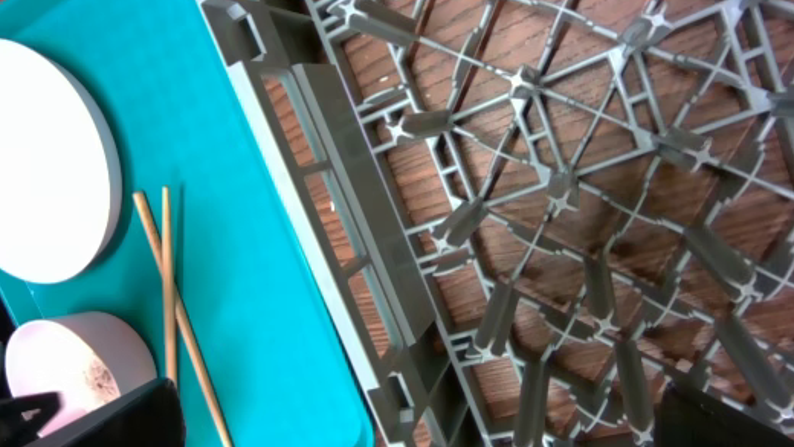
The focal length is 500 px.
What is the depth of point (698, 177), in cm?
25.7
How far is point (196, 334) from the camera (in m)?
0.387
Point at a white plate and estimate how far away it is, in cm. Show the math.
Position in the image: (17, 159)
Edges: (27, 48), (27, 281)
Span in the image = 281 - 48 = 233 px
True span: about 18.5 cm
Depth = focal length * true span / span in the image = 500 * 18.5 / 233 = 39.7 cm
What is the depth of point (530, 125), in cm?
27.2
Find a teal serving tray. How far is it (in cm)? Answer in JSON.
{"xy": [261, 304], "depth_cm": 36.2}
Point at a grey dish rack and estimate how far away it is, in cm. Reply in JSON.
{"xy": [590, 228], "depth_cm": 27.8}
